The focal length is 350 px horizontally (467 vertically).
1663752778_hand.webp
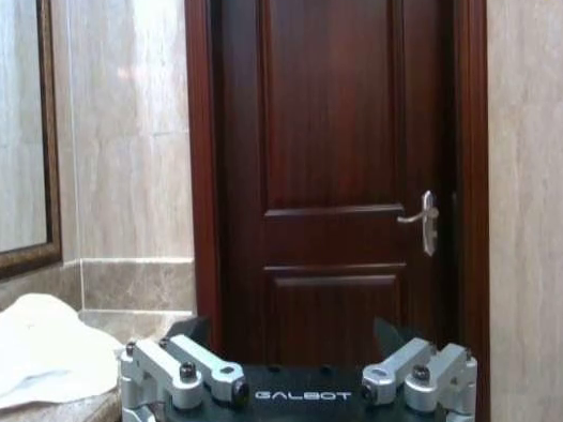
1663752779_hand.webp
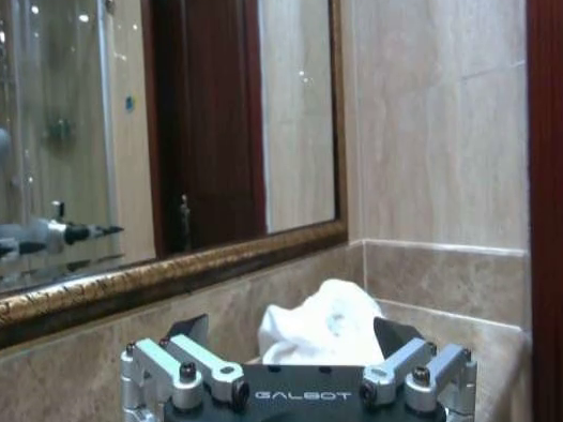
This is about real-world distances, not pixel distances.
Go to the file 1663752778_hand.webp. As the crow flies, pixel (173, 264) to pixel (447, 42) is 37in.
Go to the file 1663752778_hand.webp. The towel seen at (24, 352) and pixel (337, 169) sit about 34in from each other.
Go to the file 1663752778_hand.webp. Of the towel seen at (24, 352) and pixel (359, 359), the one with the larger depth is pixel (359, 359).
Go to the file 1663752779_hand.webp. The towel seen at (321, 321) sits 23in from the camera.
